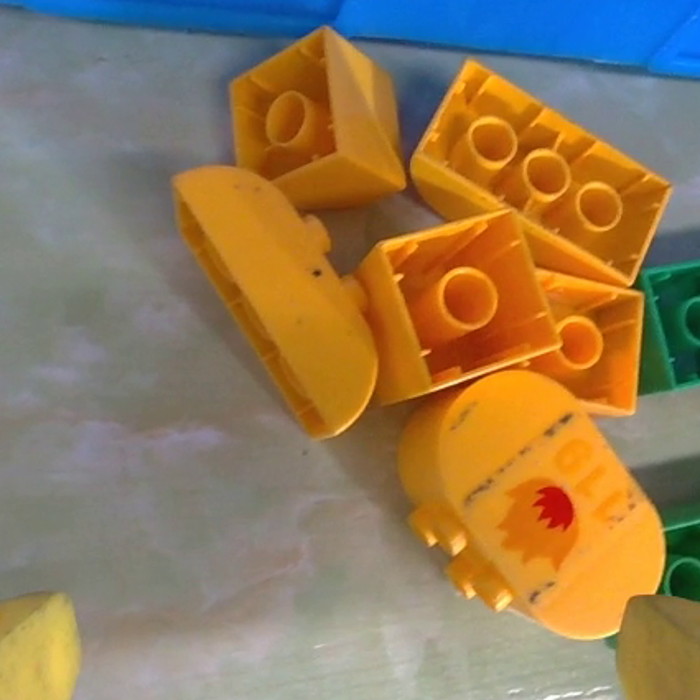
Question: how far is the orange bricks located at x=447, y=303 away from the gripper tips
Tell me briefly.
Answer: From the fingertips, the distance to the orange bricks located at x=447, y=303 comes to 2.7 inches.

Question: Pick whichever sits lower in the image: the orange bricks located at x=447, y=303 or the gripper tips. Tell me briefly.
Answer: In the image, the gripper tips appear lower than the orange bricks located at x=447, y=303.

